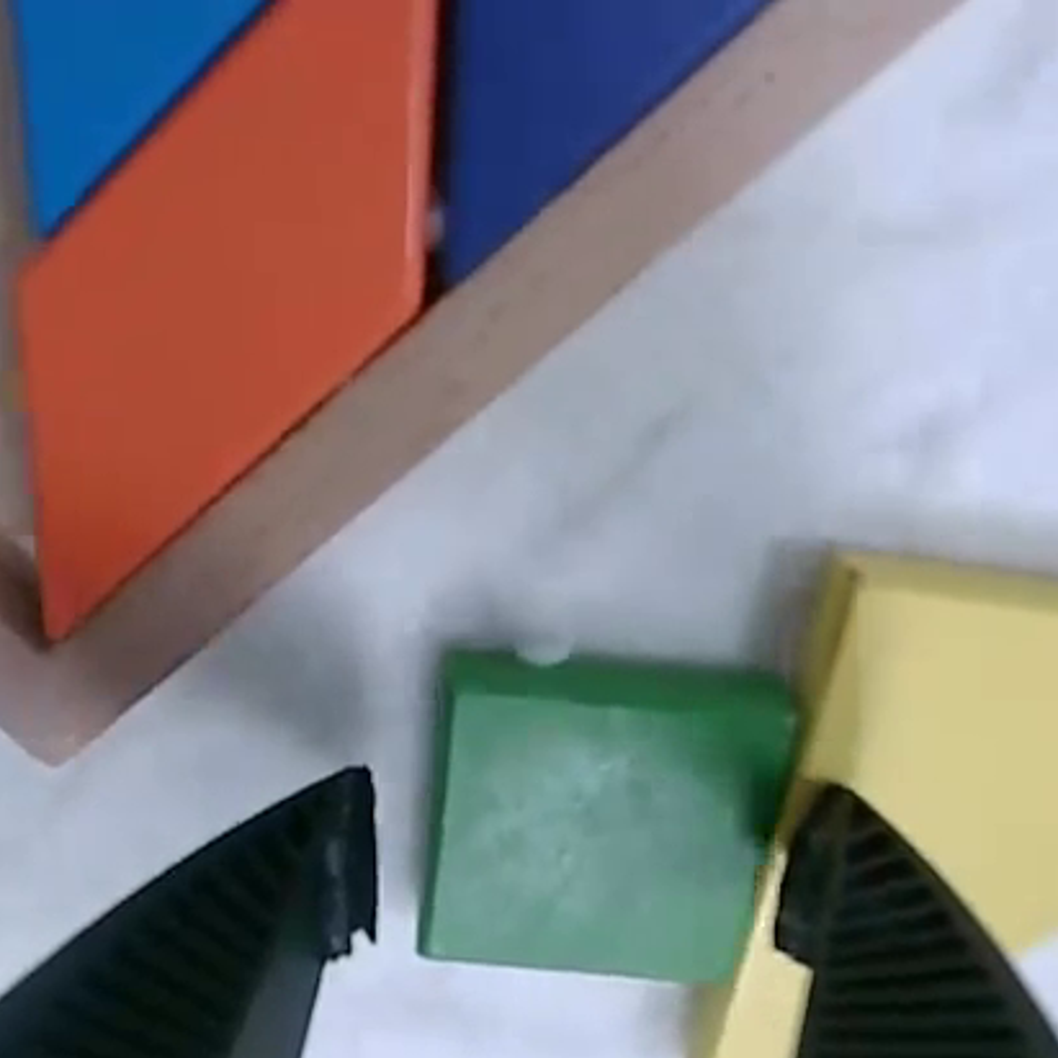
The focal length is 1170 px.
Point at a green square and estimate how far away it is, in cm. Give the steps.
Position in the image: (595, 809)
Endpoints: (429, 803), (773, 830)
Size in pixels = √((773 - 429)² + (830 - 803)²) = 345 px
True size ≈ 3.6 cm
Depth = focal length · true size / size in pixels = 1170 · 3.6 / 345 = 12.2 cm
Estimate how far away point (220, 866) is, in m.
0.11
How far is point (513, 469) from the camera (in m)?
0.11
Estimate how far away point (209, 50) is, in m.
0.09
